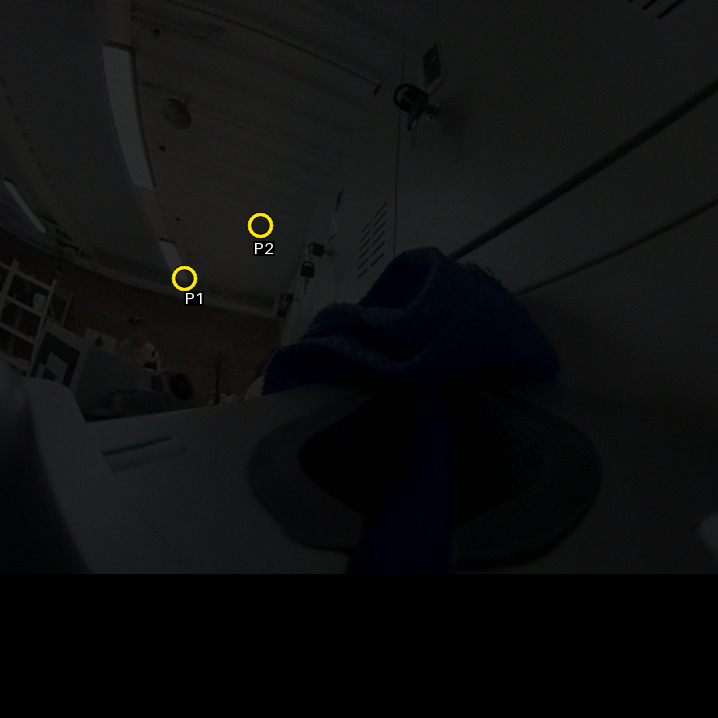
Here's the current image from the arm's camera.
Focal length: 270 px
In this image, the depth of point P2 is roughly 287 centimeters.
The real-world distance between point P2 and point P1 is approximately 214 centimeters.
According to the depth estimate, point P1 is 408 centimeters from the camera.
